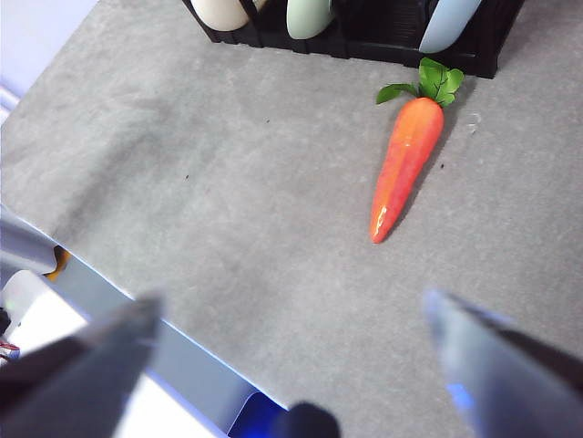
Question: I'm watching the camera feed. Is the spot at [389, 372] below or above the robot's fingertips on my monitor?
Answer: The spot at [389, 372] appears below the robot's fingertips in the 2D image.

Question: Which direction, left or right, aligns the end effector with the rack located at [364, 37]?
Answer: Right for the rack located at [364, 37].

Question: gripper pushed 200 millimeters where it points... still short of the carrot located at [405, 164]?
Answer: yes

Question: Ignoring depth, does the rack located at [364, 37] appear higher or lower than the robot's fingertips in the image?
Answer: In the image, the rack located at [364, 37] appears higher than the robot's fingertips.

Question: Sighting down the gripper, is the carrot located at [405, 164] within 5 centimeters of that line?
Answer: no

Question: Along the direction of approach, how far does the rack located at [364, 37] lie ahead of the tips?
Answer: 15.7 inches ahead.

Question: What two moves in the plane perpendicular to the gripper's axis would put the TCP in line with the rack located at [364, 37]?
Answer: You'd move 3.0 inches to the right and 3.7 inches up.

